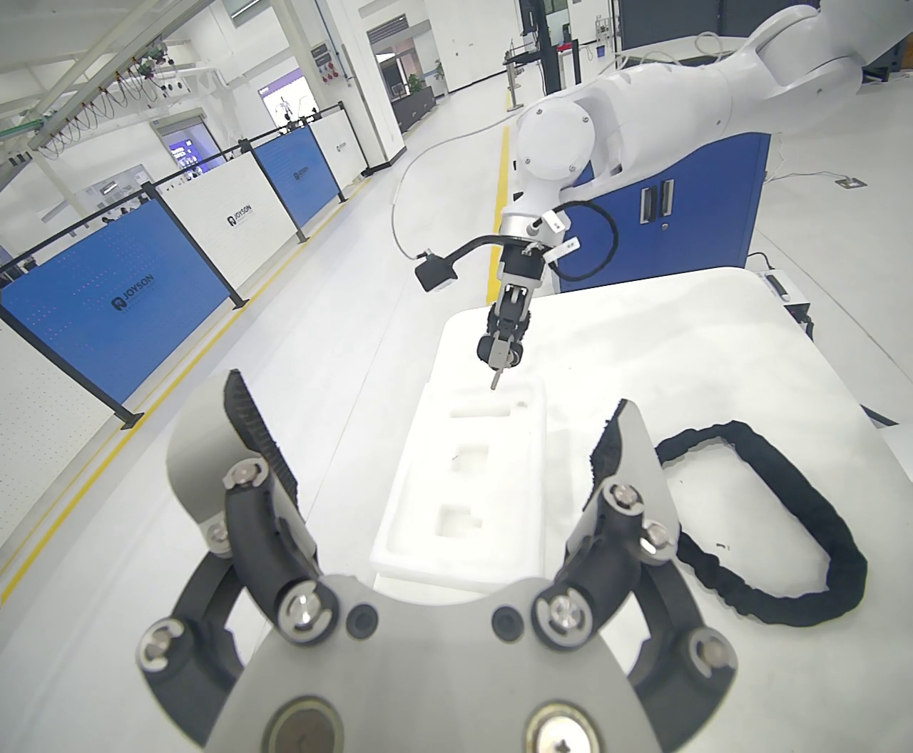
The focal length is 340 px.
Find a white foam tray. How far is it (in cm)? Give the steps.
Location: (464, 510)
Endpoints: (394, 481), (542, 483)
Size in the image = √((542 - 394)² + (483 - 481)²) = 148 px
True size ≈ 19.7 cm
Distance = focal length · true size / size in the image = 340 · 19.7 / 148 = 45.3 cm
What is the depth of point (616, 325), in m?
0.61
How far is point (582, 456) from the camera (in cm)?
45.8
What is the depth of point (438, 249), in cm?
266.3
